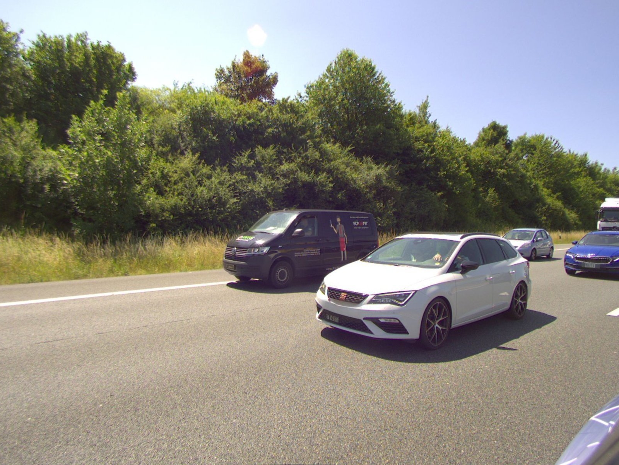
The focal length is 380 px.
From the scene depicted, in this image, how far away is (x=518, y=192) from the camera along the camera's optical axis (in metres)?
46.2

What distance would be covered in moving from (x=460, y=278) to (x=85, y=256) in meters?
11.1

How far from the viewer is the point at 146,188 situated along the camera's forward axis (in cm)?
1713

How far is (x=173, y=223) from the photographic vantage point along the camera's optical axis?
16.6 metres

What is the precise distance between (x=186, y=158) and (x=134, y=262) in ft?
27.0

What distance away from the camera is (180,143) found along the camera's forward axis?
20462mm

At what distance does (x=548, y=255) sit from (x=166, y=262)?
62.8 ft

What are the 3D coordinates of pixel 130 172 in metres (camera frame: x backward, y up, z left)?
(-14.72, 2.26, 7.01)

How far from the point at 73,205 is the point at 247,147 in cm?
1013

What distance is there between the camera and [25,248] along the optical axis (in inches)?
476

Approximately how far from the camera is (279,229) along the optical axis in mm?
9842

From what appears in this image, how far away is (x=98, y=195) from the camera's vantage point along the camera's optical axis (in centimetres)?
1396

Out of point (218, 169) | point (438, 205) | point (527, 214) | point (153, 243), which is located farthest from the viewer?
point (527, 214)

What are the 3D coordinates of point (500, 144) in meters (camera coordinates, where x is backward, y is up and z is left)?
(-45.96, 9.96, -22.47)

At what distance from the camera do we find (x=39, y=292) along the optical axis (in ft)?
26.9

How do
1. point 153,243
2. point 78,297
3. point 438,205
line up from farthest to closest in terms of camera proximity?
point 438,205 > point 153,243 > point 78,297

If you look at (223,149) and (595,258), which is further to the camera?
(223,149)

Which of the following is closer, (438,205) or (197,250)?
(197,250)

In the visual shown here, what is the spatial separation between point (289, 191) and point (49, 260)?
12.5 m

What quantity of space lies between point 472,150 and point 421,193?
2004 cm

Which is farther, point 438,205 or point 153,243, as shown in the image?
point 438,205

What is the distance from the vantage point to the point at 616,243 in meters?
12.9

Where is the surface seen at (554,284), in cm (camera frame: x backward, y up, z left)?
(-1042, -132, -646)
